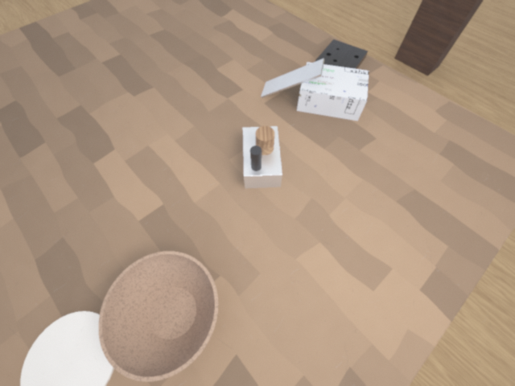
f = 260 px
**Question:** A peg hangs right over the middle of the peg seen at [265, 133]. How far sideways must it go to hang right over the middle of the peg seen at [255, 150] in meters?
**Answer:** 0.036 meters

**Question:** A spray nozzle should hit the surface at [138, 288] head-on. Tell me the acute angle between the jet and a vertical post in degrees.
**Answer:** 53 degrees

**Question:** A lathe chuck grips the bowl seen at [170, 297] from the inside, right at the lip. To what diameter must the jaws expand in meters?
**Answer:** 0.115 meters

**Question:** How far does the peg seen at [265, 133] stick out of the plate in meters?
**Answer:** 0.032 meters

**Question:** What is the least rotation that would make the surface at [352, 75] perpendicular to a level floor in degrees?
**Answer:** 90 degrees

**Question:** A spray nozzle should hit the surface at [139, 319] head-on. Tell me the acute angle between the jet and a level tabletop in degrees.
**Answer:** 43 degrees

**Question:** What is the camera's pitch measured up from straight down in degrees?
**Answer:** 28 degrees

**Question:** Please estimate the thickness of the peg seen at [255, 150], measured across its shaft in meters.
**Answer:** 0.015 meters

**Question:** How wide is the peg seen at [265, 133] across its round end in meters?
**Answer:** 0.027 meters

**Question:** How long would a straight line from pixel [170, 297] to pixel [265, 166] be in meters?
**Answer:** 0.211 meters

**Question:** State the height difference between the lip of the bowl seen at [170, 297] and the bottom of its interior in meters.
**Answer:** 0.046 meters

